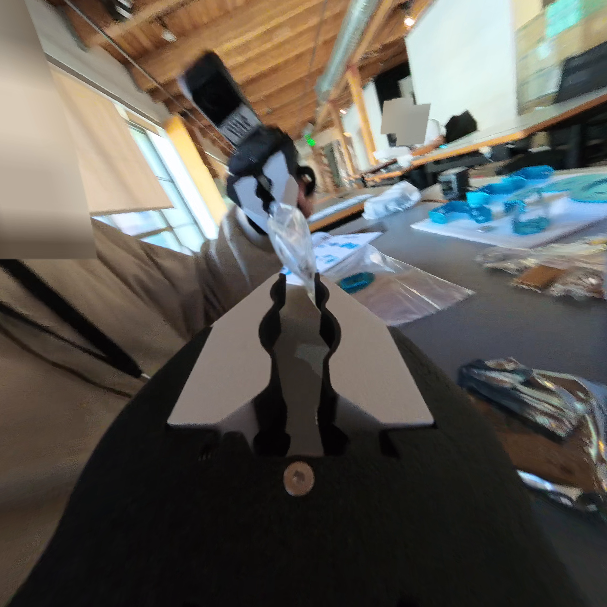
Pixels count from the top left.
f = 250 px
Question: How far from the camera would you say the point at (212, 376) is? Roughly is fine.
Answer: 8 centimeters

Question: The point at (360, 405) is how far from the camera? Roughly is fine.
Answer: 7 centimeters

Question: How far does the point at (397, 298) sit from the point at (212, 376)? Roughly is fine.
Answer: 34 centimeters

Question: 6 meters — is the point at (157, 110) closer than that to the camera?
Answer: yes

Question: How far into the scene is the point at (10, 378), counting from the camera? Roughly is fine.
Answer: 19 centimeters

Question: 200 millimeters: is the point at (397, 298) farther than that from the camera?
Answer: yes

